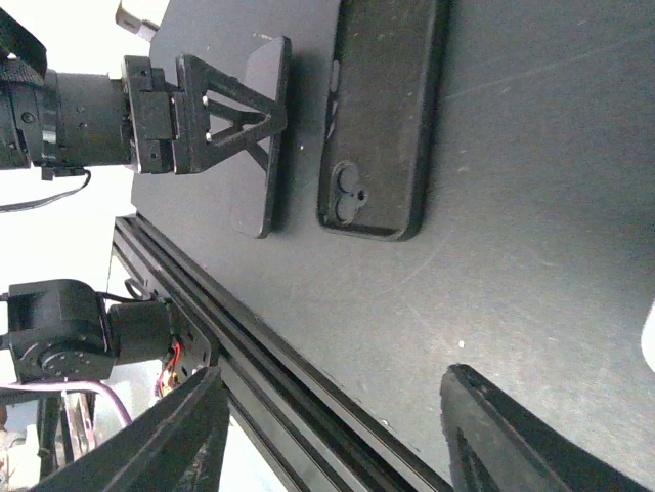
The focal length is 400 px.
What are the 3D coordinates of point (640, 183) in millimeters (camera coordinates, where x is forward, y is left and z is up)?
(140, -112, 22)

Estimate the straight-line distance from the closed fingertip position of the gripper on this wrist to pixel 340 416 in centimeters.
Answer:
17.3

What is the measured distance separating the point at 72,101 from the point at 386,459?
27.0 cm

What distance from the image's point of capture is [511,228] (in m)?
0.174

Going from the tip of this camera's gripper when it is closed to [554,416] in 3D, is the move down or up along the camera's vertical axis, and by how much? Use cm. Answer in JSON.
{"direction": "down", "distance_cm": 3.5}

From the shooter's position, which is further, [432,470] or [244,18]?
[244,18]

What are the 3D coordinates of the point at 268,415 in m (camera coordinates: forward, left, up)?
(0.303, 0.042, -0.128)

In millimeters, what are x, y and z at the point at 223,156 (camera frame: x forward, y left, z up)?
(253, 63, 58)

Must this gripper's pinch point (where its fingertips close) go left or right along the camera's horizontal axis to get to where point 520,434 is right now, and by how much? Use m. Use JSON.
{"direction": "right", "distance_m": 0.027}

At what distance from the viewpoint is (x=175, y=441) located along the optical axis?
0.065m

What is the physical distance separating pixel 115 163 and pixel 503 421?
10.35 inches

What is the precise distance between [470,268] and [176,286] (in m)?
0.338

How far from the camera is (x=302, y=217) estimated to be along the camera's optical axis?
11.24 inches

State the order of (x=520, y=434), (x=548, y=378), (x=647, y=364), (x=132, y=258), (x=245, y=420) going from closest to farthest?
1. (x=520, y=434)
2. (x=647, y=364)
3. (x=548, y=378)
4. (x=245, y=420)
5. (x=132, y=258)

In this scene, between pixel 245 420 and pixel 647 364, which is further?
pixel 245 420

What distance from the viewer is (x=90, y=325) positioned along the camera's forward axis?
14.00 inches

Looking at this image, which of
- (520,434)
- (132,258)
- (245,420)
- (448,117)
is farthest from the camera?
(132,258)

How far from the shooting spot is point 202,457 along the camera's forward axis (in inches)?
3.17

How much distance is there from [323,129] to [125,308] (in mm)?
284

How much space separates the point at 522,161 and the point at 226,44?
318 mm

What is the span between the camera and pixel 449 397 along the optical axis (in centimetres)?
8.9

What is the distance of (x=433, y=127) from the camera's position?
0.205 m

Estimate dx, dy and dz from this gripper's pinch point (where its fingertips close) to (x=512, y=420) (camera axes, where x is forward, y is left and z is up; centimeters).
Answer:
(-3.1, -2.8, 0.5)

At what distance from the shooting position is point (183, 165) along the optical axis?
240 millimetres

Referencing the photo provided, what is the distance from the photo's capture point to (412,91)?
21.4 cm

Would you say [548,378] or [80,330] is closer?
[548,378]

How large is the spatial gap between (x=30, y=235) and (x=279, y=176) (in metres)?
0.504
